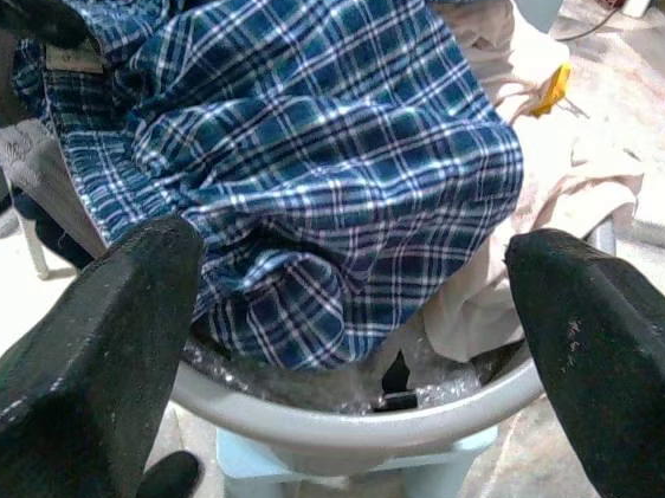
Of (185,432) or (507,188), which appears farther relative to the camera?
(185,432)

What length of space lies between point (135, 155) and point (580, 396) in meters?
0.200

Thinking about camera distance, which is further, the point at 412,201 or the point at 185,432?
the point at 185,432

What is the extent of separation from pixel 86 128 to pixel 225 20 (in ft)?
0.279

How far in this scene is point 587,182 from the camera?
281 mm

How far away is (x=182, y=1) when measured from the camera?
225mm

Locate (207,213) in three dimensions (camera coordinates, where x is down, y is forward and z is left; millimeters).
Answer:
(-14, 191, 49)

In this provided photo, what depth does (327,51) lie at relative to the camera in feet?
0.686

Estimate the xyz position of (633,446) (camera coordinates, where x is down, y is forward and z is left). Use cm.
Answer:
(2.7, 6.6, -4.2)

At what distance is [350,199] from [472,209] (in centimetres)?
6.5

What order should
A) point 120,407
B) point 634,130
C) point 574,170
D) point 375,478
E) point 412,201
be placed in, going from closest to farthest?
point 120,407 → point 412,201 → point 574,170 → point 375,478 → point 634,130

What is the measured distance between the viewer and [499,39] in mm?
301

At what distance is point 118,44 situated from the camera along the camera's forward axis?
0.219 metres

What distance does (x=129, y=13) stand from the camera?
0.225 meters

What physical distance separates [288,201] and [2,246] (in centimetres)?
106.0

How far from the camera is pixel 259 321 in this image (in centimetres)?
22.0

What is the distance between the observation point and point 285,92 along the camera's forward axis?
0.210 m
